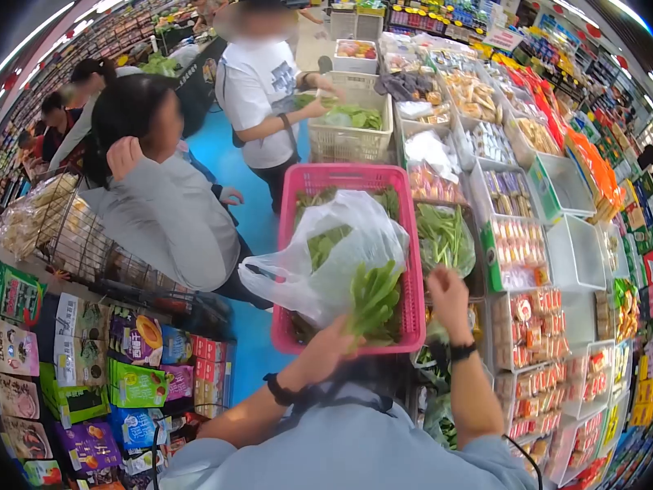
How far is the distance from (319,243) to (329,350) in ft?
1.36

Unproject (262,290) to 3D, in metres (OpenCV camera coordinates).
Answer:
(-0.151, 0.106, 0.572)

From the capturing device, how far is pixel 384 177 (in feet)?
2.86

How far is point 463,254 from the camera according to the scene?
74.9cm

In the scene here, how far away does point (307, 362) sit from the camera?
373 millimetres

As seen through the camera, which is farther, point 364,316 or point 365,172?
point 365,172

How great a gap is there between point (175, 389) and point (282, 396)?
99.9 centimetres

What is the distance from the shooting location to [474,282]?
0.84 metres

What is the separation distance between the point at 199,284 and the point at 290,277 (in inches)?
8.84

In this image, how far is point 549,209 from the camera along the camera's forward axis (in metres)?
0.72

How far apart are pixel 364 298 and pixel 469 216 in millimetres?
772

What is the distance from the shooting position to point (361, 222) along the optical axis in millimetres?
677

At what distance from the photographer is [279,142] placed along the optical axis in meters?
1.04

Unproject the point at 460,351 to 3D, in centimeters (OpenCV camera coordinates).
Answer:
(25.9, 20.7, 40.6)

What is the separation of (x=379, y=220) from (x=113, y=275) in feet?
5.63

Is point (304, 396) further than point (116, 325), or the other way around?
point (116, 325)

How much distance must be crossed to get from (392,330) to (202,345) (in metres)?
1.08

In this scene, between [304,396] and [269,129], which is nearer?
[304,396]

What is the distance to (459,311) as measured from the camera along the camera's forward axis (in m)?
0.43

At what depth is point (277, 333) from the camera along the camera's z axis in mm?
632

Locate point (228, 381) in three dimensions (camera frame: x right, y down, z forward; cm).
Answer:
(-61.5, 84.5, 131.1)
